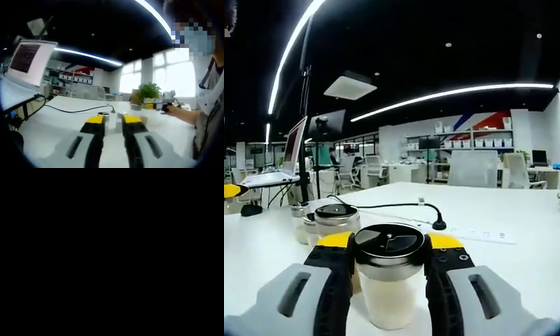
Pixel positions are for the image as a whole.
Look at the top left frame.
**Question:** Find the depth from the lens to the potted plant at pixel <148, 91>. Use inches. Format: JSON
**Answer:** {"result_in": 38.4}

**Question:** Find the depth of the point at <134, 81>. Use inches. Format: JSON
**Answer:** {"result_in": 142.6}

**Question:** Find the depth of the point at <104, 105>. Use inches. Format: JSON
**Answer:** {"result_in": 32.6}

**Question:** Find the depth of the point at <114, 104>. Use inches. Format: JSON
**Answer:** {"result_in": 37.2}

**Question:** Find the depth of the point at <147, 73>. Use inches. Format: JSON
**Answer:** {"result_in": 116.3}

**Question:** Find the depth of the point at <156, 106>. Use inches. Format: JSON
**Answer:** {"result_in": 12.4}

